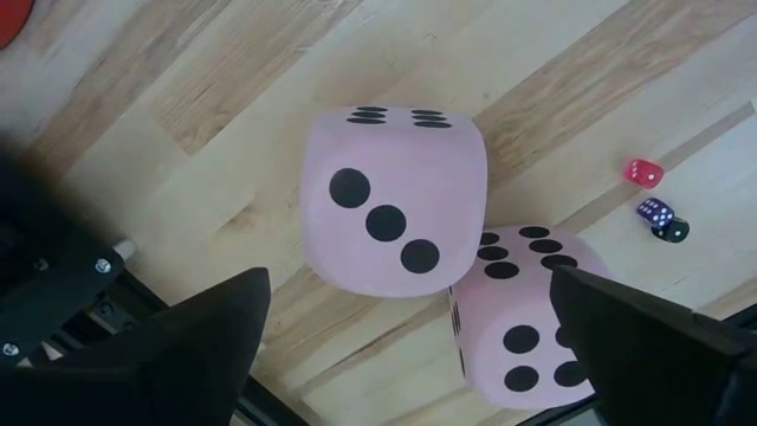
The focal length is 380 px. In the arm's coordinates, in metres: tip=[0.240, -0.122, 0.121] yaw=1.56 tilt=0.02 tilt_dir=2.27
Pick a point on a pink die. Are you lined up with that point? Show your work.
Pink die: at (393, 188)
Spot straight below the gripper: (403, 219)
Error right in the image ≈ -0.004 m
Error up in the image ≈ 0.013 m
Image right, in the arm's axes = (cos(yaw), sin(yaw)) = (cos(1.56), sin(1.56)) = (0.011, 1.000)
Image up, in the arm's axes = (-sin(yaw), cos(yaw)) = (-1.000, 0.011)
Move = error right * image right + error up * image up = -0.004 * (0.011, 1.000) + 0.013 * (-1.000, 0.011) = (-0.013, -0.004) m
Target = tip + move = (0.240, -0.122) + (-0.013, -0.004) = (0.227, -0.126) m
Length of the move = sqrt((-0.013)^2 + (-0.004)^2) = 0.014 m
Lined up (within 0.02 m)? 0.014 < 0.02, so yes
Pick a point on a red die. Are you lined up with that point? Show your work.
Red die: at (645, 173)
Spot straight below the gripper: (403, 219)
Error right in the image ≈ 0.147 m
Error up in the image ≈ 0.005 m
Image right, in the arm's axes = (cos(yaw), sin(yaw)) = (cos(1.56), sin(1.56)) = (0.011, 1.000)
Image up, in the arm's axes = (-sin(yaw), cos(yaw)) = (-1.000, 0.011)
Move = error right * image right + error up * image up = 0.147 * (0.011, 1.000) + 0.005 * (-1.000, 0.011) = (-0.003, 0.147) m
Target = tip + move = (0.240, -0.122) + (-0.003, 0.147) = (0.237, 0.025) m
Length of the move = sqrt((-0.003)^2 + 0.147^2) = 0.147 m
Lined up (within 0.02 m)? 0.147 >= 0.02, so no
